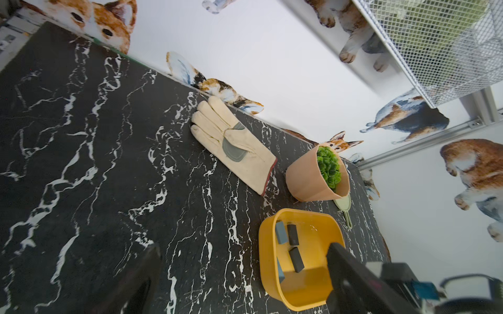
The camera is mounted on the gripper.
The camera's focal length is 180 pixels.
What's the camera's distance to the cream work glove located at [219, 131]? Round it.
42 cm
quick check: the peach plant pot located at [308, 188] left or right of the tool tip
Right
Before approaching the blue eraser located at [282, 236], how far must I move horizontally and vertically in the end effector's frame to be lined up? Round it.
8 cm to the right; 26 cm down
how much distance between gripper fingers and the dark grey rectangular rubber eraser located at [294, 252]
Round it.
38 cm
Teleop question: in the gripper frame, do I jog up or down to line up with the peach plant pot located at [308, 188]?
Down
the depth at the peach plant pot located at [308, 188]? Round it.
44 cm
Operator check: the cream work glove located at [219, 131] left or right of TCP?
Left
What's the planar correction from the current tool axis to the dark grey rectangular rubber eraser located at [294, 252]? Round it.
11 cm to the right; 29 cm down
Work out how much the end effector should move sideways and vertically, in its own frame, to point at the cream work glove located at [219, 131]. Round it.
7 cm to the left; 6 cm down
